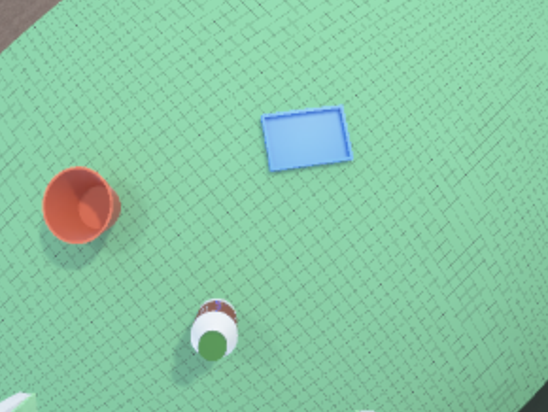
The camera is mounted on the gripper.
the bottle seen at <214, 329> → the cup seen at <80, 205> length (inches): 10
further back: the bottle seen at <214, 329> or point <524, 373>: point <524, 373>
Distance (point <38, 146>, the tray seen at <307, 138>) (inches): 15
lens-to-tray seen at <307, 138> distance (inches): 21
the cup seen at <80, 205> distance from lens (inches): 20
